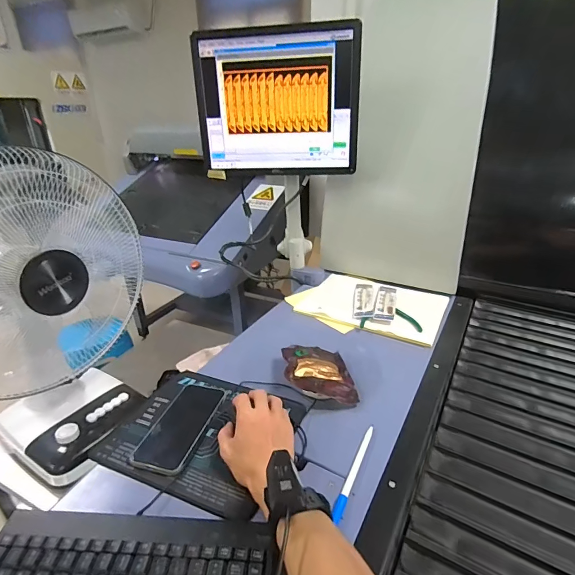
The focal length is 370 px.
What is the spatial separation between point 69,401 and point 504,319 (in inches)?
41.16

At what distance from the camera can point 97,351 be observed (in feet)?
2.835

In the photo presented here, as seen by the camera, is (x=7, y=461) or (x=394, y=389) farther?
(x=7, y=461)

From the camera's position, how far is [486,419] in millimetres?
575

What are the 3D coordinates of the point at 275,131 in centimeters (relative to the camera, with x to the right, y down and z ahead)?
(-2.8, -36.1, 85.7)

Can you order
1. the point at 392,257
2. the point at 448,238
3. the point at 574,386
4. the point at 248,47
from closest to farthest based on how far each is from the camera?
the point at 574,386, the point at 248,47, the point at 448,238, the point at 392,257

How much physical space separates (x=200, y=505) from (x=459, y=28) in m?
1.110

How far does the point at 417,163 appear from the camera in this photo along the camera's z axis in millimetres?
909

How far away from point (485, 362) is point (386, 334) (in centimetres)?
18.6

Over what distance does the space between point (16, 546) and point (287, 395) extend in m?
0.373

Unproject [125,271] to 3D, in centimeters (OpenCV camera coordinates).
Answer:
(-37.5, -3.6, 86.4)

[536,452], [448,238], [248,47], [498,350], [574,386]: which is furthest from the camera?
[448,238]

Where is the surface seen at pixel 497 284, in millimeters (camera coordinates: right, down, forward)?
(495, -7, 877)

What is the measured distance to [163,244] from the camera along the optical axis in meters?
1.564

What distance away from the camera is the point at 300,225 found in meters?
1.002

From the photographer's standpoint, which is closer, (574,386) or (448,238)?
(574,386)

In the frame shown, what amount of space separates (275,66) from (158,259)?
0.951 meters

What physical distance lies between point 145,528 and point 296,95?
818mm

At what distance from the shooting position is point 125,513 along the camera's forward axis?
1.362ft

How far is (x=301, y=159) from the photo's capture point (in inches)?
34.54

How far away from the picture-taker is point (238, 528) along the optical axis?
401 mm

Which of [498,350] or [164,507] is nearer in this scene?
[164,507]

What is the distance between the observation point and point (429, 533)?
425mm
